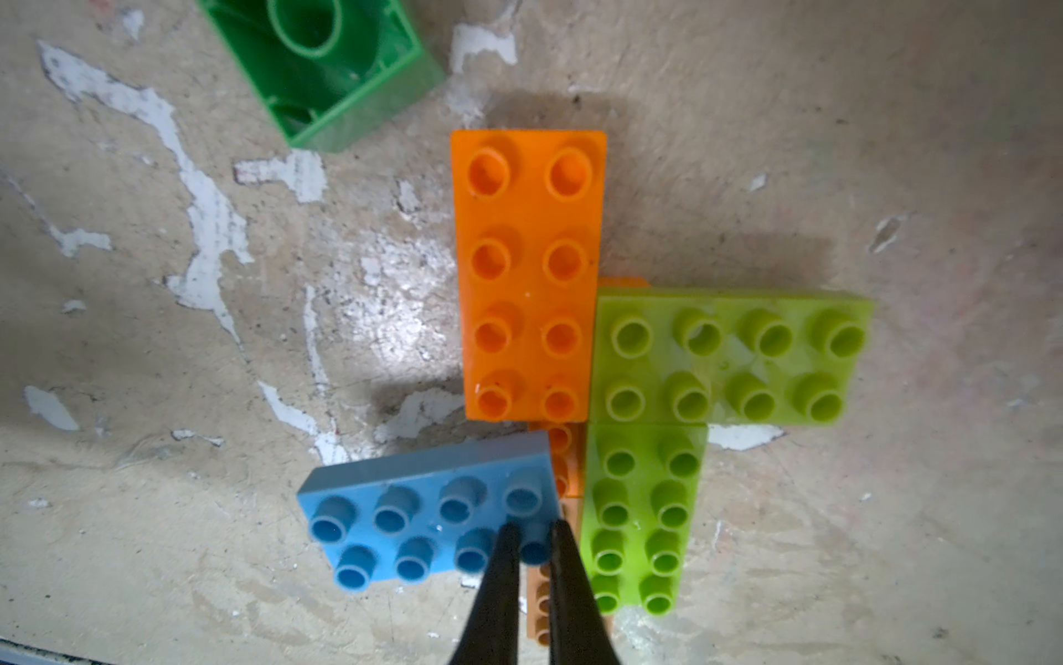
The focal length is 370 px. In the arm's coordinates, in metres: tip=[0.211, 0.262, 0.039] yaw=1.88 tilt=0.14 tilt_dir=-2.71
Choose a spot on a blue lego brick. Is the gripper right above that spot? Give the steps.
Blue lego brick: at (407, 518)
Where the gripper would land: (533, 462)
Error right in the picture ≈ -0.030 m
Error up in the picture ≈ 0.011 m (measured in the arm's xy plane; from this camera angle, the point appears below the landing spot)
Picture right, in the arm's axes = (cos(yaw), sin(yaw)) = (cos(1.88), sin(1.88)) = (-0.304, 0.953)
Picture up, in the arm's axes = (-sin(yaw), cos(yaw)) = (-0.953, -0.304)
Move = error right × picture right + error up × picture up = -0.030 × (-0.304, 0.953) + 0.011 × (-0.953, -0.304) = (-0.001, -0.032) m
Goal = tip + move = (0.211, 0.262) + (-0.001, -0.032) = (0.210, 0.230) m
Length of the move = √((-0.001)² + (-0.032)²) = 0.032 m
Lined up (within 0.02 m)? 0.032 ≥ 0.02, so no
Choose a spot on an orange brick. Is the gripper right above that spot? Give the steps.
Orange brick: at (529, 178)
Where the gripper would land: (533, 462)
Error right in the picture ≈ -0.001 m
Error up in the picture ≈ 0.081 m
Picture right, in the arm's axes = (cos(yaw), sin(yaw)) = (cos(1.88), sin(1.88)) = (-0.304, 0.953)
Picture up, in the arm's axes = (-sin(yaw), cos(yaw)) = (-0.953, -0.304)
Move = error right × picture right + error up × picture up = -0.001 × (-0.304, 0.953) + 0.081 × (-0.953, -0.304) = (-0.077, -0.026) m
Goal = tip + move = (0.211, 0.262) + (-0.077, -0.026) = (0.134, 0.236) m
Length of the move = √((-0.077)² + (-0.026)²) = 0.081 m
Lined up (within 0.02 m)? 0.081 ≥ 0.02, so no
